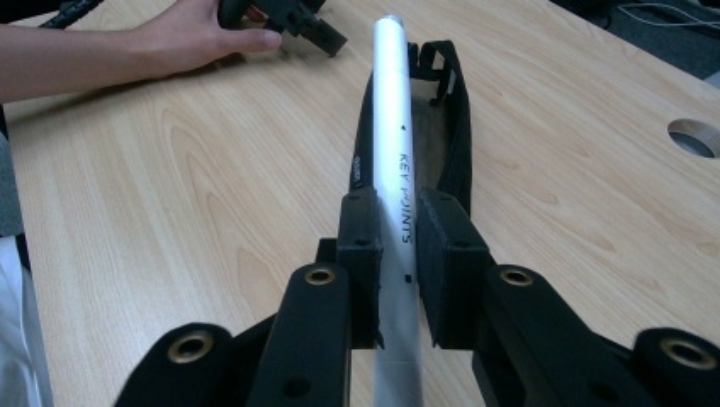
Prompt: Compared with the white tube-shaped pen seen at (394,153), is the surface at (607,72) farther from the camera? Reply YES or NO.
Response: YES

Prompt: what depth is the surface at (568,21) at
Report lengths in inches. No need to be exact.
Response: Approx. 17 in

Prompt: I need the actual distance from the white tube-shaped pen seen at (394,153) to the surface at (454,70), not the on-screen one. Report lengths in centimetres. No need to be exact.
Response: Approx. 20 cm

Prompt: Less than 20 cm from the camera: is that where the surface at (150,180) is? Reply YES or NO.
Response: NO

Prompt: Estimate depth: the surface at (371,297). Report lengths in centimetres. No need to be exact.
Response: Approx. 8 cm

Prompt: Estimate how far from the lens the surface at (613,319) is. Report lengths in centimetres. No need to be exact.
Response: Approx. 24 cm

